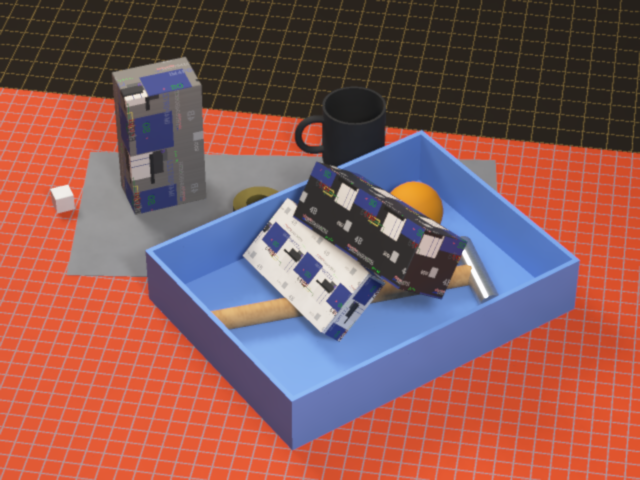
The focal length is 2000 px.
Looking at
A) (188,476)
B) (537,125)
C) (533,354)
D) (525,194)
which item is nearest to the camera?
(188,476)

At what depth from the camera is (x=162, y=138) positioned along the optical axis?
2417mm

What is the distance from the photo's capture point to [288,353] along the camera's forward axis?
2284mm

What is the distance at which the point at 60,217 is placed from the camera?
8.120ft

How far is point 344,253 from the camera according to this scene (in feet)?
7.505

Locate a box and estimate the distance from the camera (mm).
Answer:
(160, 135), 2414 mm

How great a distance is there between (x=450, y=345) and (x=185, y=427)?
30.9cm

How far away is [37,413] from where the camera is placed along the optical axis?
2.216m

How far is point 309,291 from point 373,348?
0.098 m

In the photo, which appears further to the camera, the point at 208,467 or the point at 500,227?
the point at 500,227

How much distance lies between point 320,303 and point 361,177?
0.567ft

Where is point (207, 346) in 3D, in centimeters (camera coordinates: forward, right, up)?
(226.3, -12.7, -12.0)

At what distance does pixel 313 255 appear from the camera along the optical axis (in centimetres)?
231.1

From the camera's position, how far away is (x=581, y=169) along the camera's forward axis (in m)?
2.549

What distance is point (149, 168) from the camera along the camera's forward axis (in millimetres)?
2439

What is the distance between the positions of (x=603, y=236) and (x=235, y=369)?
51.7 centimetres

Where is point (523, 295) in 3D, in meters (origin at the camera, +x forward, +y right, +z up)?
(2.270, 0.231, -0.063)

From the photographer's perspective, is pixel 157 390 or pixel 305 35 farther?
pixel 305 35
